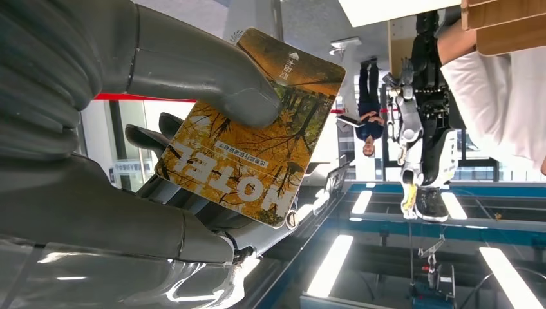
<question>Camera distance of pixel (486, 95)? A rough figure will do.</question>
<answer>74 cm</answer>
<question>Depth to pixel (314, 173), please. A rough figure will do.</question>
<answer>824 cm</answer>
<question>is the camera less than 100 cm away from pixel (543, 142)
Write 1 for yes and 0 for no.</question>
<answer>1</answer>
<question>What's the distance from my viewpoint to pixel (543, 116)? A rough figure will do.</question>
<answer>69 cm</answer>
<question>Find the depth of pixel (504, 82). A rough figure will do.</question>
<answer>73 cm</answer>
